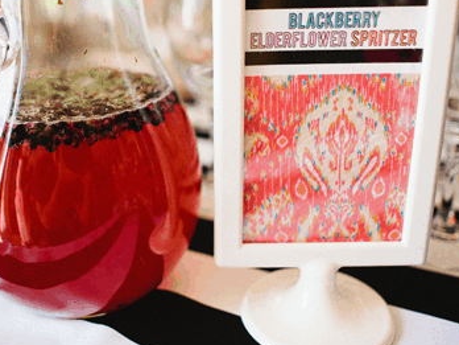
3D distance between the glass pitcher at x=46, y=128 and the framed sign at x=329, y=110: 15.0 centimetres
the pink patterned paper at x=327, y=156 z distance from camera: 30.8 centimetres
